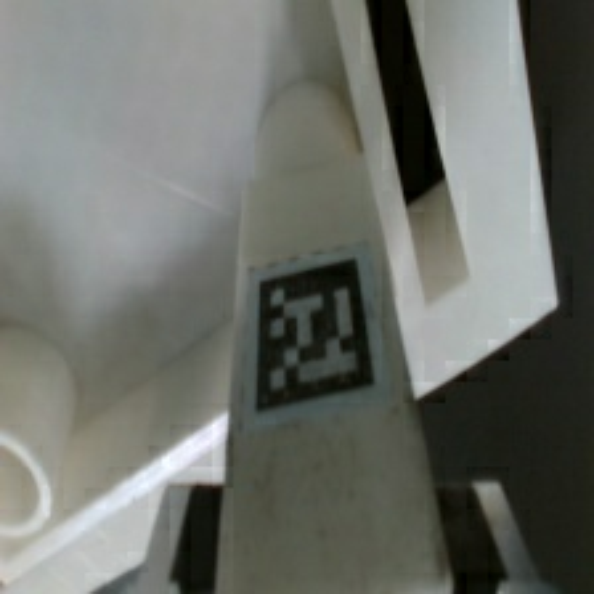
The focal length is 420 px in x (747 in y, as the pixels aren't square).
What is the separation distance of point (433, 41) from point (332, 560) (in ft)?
0.22

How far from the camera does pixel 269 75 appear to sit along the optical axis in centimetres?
11.4

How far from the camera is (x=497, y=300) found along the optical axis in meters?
0.12

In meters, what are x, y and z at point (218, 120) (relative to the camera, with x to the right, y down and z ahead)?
(-0.023, -0.027, 0.118)

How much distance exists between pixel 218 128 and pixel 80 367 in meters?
0.08

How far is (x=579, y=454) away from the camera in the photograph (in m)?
0.19

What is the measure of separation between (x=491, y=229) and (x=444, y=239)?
1.2 centimetres

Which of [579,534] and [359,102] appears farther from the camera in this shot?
[579,534]

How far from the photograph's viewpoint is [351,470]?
68 millimetres

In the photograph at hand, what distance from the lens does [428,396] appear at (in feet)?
0.57

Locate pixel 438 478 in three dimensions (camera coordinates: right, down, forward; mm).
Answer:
(63, 48, 193)

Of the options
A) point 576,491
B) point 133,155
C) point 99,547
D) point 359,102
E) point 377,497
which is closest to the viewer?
point 377,497

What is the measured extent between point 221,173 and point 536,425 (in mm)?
146

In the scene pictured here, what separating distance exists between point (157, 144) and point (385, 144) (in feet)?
0.21

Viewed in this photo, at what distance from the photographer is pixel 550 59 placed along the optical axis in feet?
0.40

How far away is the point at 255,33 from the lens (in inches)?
4.35

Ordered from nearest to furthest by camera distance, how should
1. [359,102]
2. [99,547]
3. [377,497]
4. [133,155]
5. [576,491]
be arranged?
[377,497]
[359,102]
[133,155]
[99,547]
[576,491]

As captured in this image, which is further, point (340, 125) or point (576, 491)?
point (576, 491)

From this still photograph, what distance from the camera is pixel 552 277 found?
118 millimetres

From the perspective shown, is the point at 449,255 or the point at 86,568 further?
the point at 86,568

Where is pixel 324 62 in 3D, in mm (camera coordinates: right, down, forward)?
(6, -35, 113)

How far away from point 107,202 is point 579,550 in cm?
23.5

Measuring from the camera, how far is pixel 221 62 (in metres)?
0.11
